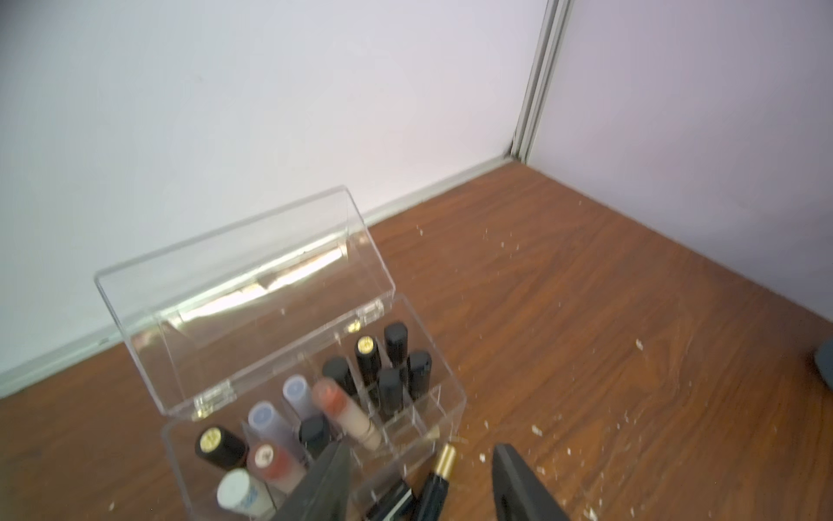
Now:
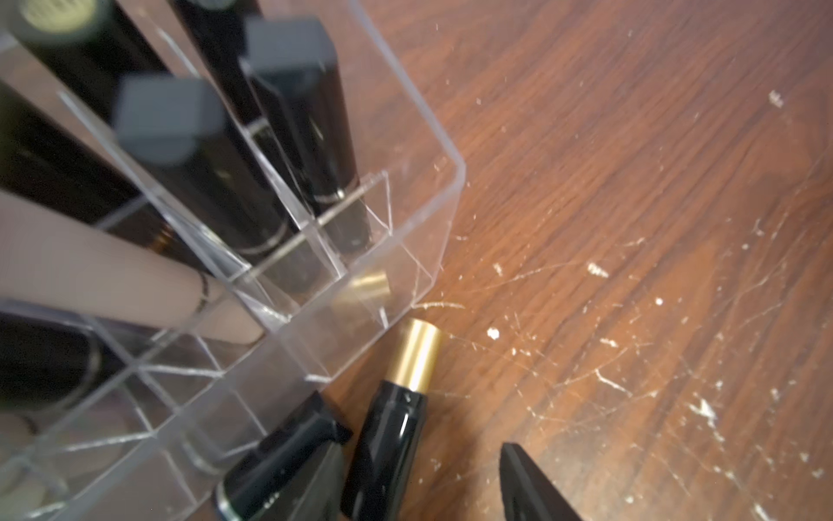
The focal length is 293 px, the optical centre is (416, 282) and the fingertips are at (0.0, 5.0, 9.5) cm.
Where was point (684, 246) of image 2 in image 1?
[583, 423]
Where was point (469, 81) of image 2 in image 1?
[476, 325]
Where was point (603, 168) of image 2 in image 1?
[542, 376]
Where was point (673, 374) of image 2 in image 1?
[575, 493]
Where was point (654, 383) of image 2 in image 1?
[564, 495]
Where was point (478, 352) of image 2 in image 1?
[474, 466]
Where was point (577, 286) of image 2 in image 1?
[525, 438]
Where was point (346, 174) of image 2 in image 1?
[425, 389]
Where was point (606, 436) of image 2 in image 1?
out of view
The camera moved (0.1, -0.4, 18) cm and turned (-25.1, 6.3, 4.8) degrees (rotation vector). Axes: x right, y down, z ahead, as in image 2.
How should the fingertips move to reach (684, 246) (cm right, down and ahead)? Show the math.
Same point in image 1: (583, 423)
Lens distortion: small
With the camera's turn undone = (583, 423) rotated by (25.1, -6.3, -4.8) degrees = (535, 271)
Parallax in x = 535 - 684 = -149 px
Pixels from centre = 535 - 416 = 119 px
Depth = (focal length * move right - pixels from centre * move ahead) / parallax = (293 * 0.1 - 119 * 18) / (-149) = (29.3 - 2142) / (-149) = -2112.7 / (-149) = 14.2 cm
Right of the camera = (x - centre x) * depth / focal length = (684 - 416) * 14.2 / 293 = 13.0 cm
Down from the camera = (y - centre y) * depth / focal length = (246 - 282) * 14.2 / 293 = -1.7 cm
From the fingertips = (right, down, depth) - fingertips = (13.0, -1.7, 14.2) - (0.0, 5.0, 9.5) = (13.0, -6.7, 4.7) cm
Would closing now pinch that exact spot? no
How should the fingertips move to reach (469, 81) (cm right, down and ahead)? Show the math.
Same point in image 1: (476, 325)
Lens distortion: small, but non-square pixels can throw off triangulation
Estimated depth ~ 16.9 cm
Right of the camera ~ 3.0 cm
Down from the camera ~ -10.9 cm
From the fingertips = (right, down, depth) - fingertips = (3.0, -10.9, 16.9) - (0.0, 5.0, 9.5) = (3.0, -15.9, 7.4) cm
Would closing now pinch that exact spot? no
